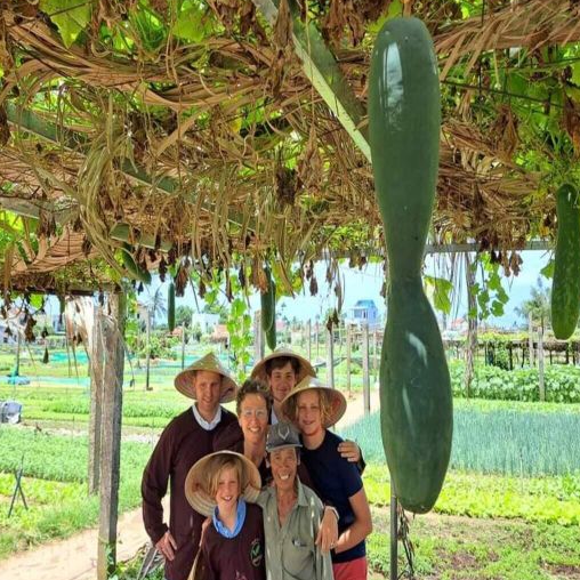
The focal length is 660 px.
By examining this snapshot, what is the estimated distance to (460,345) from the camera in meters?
15.0

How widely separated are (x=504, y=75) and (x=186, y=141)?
0.98m

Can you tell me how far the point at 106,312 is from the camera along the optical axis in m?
5.48

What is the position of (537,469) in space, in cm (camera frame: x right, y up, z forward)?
(264, -192, 697)

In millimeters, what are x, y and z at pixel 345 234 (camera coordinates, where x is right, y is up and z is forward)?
(329, 329, 3878)

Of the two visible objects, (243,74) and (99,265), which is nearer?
(243,74)

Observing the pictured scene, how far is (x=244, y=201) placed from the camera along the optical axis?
106 inches

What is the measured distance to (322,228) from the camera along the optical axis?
3.55m

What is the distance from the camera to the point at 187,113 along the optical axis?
6.25 feet

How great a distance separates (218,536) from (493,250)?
6.16 ft

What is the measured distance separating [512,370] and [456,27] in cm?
1671

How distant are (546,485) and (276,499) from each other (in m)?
5.25

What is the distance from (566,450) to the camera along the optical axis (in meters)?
7.30

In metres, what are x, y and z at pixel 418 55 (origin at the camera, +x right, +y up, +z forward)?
(0.14, 0.25, 0.68)

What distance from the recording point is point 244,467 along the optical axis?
217cm

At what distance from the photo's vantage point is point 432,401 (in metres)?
0.60

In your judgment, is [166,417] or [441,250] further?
[166,417]

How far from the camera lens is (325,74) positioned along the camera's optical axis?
1.30 metres

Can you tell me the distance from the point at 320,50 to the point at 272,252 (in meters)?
2.23

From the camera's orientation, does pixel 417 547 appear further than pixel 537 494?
No

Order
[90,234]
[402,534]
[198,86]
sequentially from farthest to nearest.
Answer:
[402,534] > [90,234] > [198,86]

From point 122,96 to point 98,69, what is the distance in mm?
285

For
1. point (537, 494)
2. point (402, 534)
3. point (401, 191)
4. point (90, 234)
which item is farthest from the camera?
point (537, 494)
